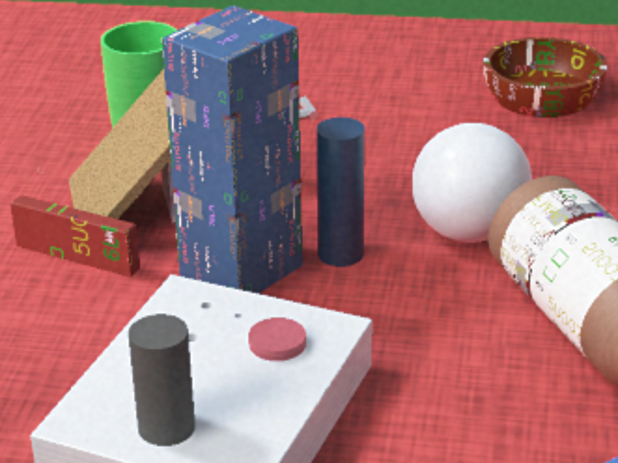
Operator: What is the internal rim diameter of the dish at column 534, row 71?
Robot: ~7.2 centimeters.
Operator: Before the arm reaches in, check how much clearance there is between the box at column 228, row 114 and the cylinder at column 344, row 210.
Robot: ~1.2 centimeters.
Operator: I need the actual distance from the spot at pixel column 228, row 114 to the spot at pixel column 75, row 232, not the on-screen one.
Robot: ~13.9 centimeters.
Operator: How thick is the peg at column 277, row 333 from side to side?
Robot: ~2.8 centimeters.
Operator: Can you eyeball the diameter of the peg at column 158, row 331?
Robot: ~2.6 centimeters.
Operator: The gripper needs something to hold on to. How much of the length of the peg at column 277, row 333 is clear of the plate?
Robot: ~0.6 centimeters.
